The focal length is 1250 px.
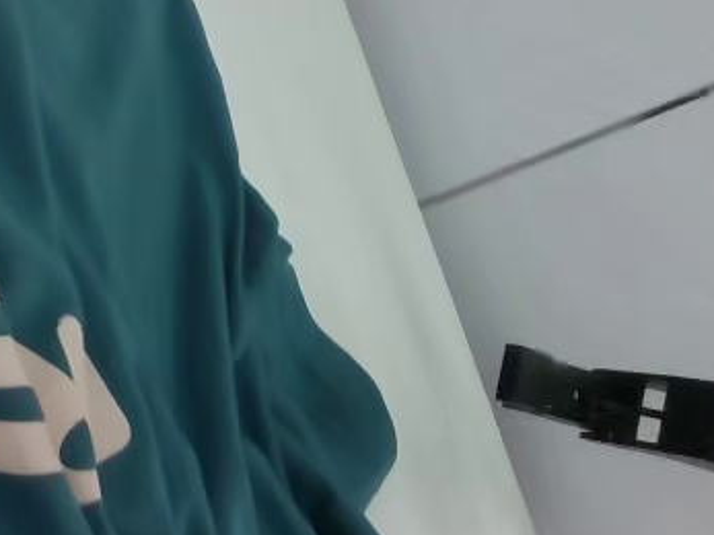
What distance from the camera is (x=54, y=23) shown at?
0.414 m

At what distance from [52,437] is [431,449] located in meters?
0.389

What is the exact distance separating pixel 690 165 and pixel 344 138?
0.776 feet

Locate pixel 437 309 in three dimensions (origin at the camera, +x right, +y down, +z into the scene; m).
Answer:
(0.051, 0.027, 0.812)

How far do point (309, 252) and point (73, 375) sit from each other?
0.281 metres

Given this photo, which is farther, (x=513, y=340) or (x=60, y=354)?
(x=513, y=340)

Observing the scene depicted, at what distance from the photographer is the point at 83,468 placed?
1.032ft

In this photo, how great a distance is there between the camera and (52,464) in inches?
11.79

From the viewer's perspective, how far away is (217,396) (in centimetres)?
40.2

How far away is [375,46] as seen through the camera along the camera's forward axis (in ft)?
2.934

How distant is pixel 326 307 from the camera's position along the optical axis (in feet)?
1.935

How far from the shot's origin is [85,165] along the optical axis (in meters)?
0.390

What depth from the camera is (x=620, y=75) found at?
0.845 meters

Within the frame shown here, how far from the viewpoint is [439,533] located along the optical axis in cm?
63.0

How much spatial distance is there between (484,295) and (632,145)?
13.8cm

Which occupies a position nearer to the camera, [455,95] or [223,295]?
[223,295]

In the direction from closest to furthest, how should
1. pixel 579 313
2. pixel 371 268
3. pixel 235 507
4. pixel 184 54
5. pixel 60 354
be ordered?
1. pixel 60 354
2. pixel 235 507
3. pixel 184 54
4. pixel 371 268
5. pixel 579 313

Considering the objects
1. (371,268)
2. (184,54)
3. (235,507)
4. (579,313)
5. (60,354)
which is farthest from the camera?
(579,313)

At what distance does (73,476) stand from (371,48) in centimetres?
62.6

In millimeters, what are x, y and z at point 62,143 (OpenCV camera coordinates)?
(-90, -38, 378)

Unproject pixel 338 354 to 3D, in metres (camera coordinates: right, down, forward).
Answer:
(-0.008, 0.036, 0.516)

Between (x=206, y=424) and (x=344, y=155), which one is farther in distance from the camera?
(x=344, y=155)

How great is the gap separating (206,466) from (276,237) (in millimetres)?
120
